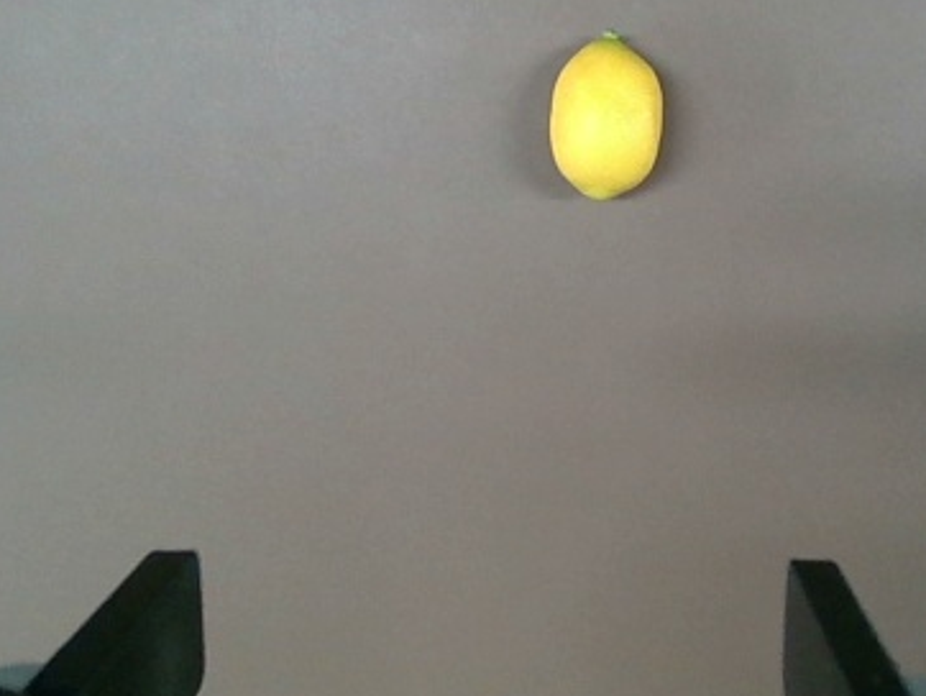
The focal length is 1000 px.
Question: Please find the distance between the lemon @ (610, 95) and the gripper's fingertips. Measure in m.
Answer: The separation between the fingertips and the lemon @ (610, 95) measures 0.396 meters.

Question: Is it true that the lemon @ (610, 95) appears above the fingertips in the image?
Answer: Yes.

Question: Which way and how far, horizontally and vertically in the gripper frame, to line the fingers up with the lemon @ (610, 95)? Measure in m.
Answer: In gripper coordinates, pointing the fingers straight at the lemon @ (610, 95) calls for a shift of 0.038 meters right and 0.103 meters up.

